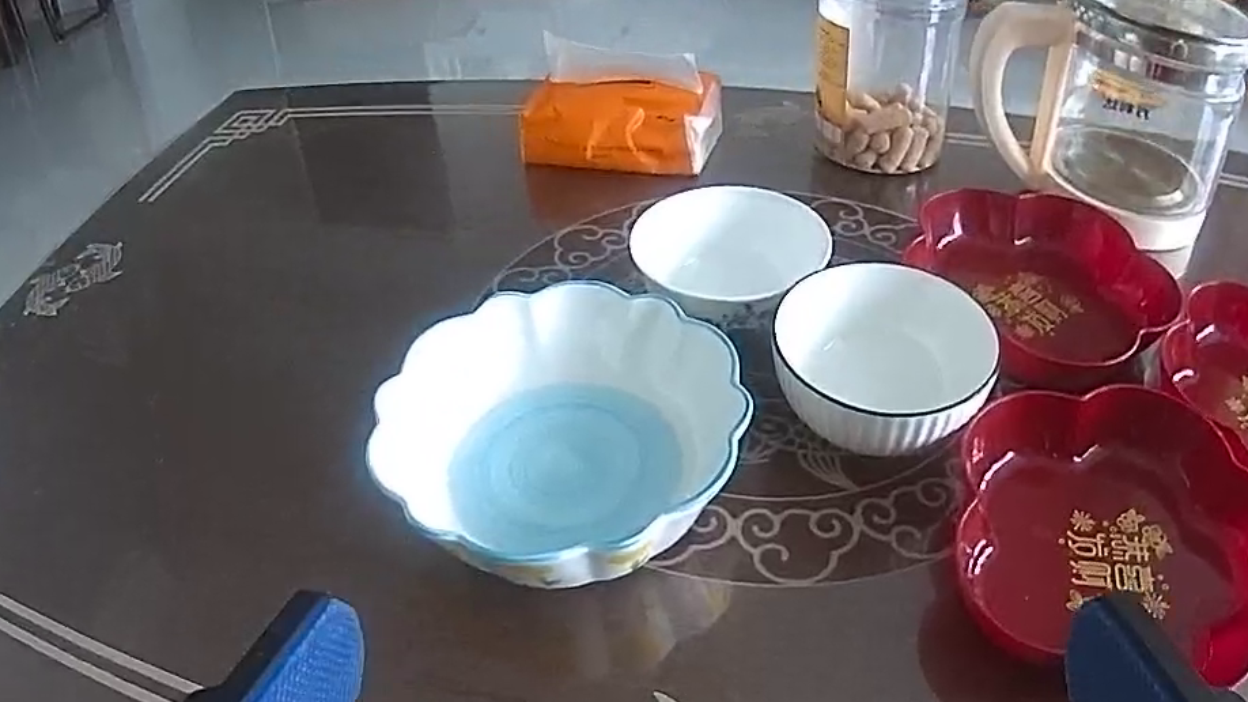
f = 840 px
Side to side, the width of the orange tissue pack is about 9.0 centimeters.
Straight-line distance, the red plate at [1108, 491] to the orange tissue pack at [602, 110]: 44.2 centimeters.
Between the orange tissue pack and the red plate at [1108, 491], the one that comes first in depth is the red plate.
